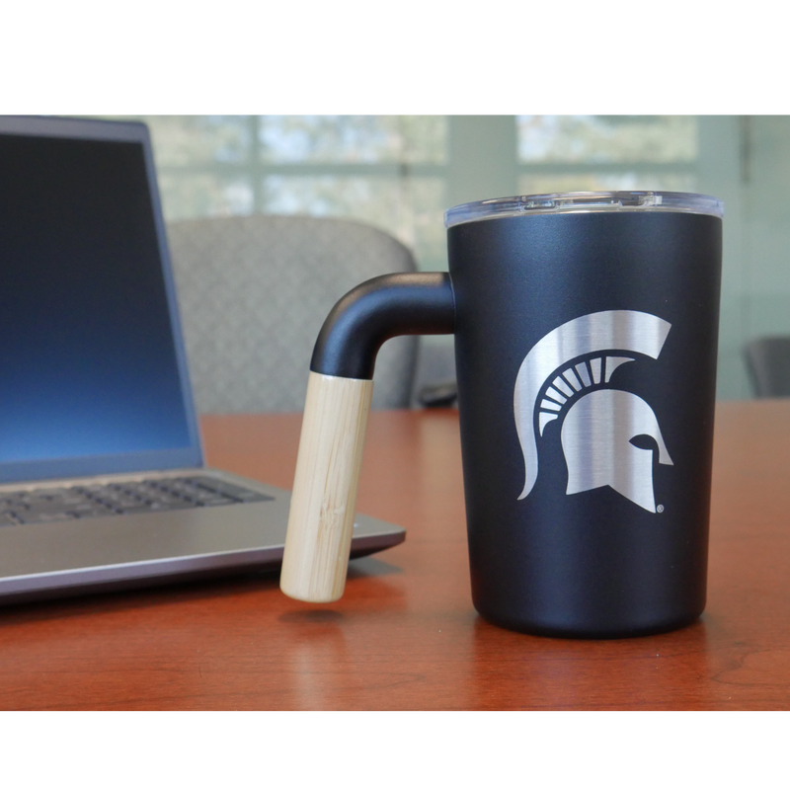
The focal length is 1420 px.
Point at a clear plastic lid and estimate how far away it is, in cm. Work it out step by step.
Position in the image: (585, 205)
Opposite edges: (444, 215), (721, 201)
Apparent span = √((721 - 444)² + (215 - 201)²) = 277 px
Actual span ≈ 9.0 cm
Distance = focal length × actual span / apparent span = 1420 × 9.0 / 277 = 46.1 cm
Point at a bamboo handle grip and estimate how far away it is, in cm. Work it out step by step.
Position in the image: (325, 487)
Opposite edges: (309, 599), (341, 378)
Apparent span = √((341 - 309)² + (599 - 378)²) = 223 px
Actual span ≈ 7.8 cm
Distance = focal length × actual span / apparent span = 1420 × 7.8 / 223 = 49.7 cm
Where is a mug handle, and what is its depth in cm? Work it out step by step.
Position in the image: (348, 420)
Opposite edges: (291, 594), (395, 275)
Apparent span = √((395 - 291)² + (594 - 275)²) = 336 px
Actual span ≈ 11.7 cm
Distance = focal length × actual span / apparent span = 1420 × 11.7 / 336 = 49.4 cm
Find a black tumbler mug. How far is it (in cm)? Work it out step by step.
Position in the image: (545, 410)
Opposite edges: (474, 603), (640, 193)
Apparent span = √((640 - 474)² + (603 - 193)²) = 442 px
Actual span ≈ 14.7 cm
Distance = focal length × actual span / apparent span = 1420 × 14.7 / 442 = 47.2 cm
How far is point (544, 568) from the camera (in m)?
0.47
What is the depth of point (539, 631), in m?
0.48
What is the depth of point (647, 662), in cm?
45.8
